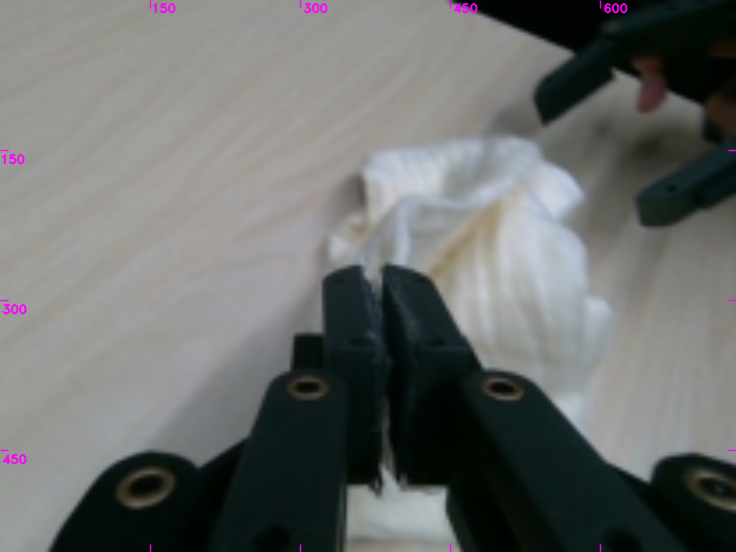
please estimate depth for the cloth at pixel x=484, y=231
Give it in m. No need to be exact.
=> 0.17 m.
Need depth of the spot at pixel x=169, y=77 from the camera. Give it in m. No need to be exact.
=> 0.26 m.
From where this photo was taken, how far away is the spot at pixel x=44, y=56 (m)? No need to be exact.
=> 0.25 m.
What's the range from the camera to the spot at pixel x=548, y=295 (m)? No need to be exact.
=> 0.16 m.
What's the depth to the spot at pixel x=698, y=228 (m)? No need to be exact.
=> 0.26 m.
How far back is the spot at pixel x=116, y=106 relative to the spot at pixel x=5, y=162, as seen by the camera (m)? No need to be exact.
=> 0.03 m.
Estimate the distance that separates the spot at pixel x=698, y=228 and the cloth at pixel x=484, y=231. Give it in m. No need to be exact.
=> 0.16 m.
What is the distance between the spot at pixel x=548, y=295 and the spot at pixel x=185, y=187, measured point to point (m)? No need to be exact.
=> 0.16 m.
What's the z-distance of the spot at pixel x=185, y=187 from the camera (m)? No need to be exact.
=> 0.22 m.
